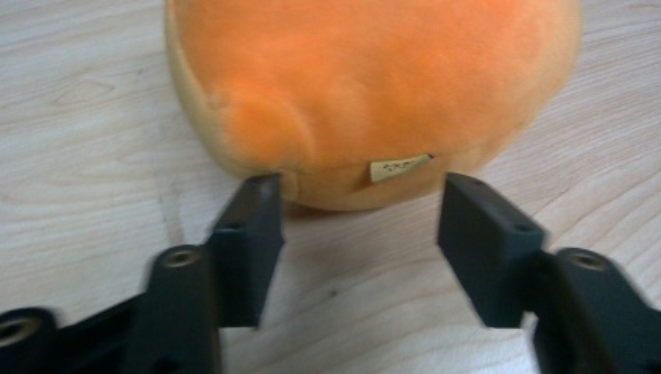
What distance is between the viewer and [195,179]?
16.3 cm

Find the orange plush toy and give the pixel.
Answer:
[367, 86]

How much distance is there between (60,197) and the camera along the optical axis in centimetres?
15.8

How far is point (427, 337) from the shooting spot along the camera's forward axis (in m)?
0.131

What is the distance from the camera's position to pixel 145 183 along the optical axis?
0.531ft

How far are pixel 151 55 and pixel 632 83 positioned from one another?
0.919 ft

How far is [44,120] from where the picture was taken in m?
0.179

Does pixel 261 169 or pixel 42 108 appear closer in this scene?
pixel 261 169

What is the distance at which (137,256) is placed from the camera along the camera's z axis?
14.5 centimetres

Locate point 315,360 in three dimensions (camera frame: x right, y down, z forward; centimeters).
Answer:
(-0.6, 6.5, 12.7)

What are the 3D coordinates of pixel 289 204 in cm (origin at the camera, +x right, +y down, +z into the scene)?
(-1.9, 0.8, 15.6)

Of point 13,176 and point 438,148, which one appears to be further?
point 13,176

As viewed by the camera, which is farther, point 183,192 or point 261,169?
point 183,192

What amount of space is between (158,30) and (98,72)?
0.045 metres

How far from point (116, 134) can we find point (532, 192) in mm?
210

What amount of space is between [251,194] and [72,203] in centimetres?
12.0

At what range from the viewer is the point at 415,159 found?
106 mm

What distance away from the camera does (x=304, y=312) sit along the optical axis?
13.5cm
